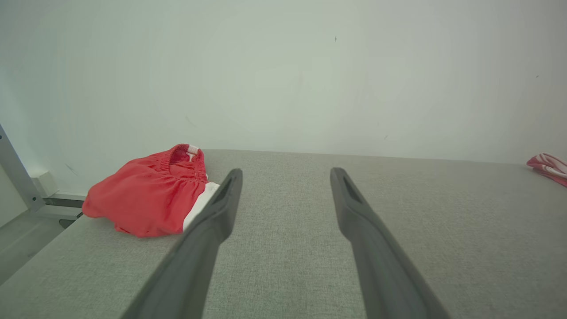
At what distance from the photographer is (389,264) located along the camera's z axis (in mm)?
61

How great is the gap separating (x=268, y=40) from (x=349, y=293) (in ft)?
1.83

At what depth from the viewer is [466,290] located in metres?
0.20

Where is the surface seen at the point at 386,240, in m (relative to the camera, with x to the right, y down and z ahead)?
(0.032, 0.023, 0.067)

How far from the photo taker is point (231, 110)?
607mm

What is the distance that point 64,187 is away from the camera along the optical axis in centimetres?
74.2

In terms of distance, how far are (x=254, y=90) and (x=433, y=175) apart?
18.31 inches

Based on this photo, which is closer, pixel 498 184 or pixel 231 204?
pixel 231 204

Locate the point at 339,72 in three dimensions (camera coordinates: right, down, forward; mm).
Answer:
(140, -249, 556)

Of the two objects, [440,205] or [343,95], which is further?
[343,95]

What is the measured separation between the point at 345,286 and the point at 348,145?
0.49 metres

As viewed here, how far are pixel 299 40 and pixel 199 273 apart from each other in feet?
1.92

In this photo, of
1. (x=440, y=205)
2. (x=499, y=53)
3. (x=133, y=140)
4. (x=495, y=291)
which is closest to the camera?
(x=495, y=291)

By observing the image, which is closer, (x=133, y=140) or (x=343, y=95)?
(x=343, y=95)

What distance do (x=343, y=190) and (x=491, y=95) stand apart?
0.75 m

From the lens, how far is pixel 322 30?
518mm

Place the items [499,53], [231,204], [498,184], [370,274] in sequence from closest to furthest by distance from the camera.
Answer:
[370,274]
[231,204]
[498,184]
[499,53]

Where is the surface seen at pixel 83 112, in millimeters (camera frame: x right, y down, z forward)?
(-614, -170, 623)

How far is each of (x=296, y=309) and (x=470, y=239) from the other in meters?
0.23

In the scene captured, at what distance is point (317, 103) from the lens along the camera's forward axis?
1.937 feet

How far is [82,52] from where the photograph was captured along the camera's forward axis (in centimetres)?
55.3

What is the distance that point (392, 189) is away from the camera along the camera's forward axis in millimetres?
343

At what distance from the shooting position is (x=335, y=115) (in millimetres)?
602
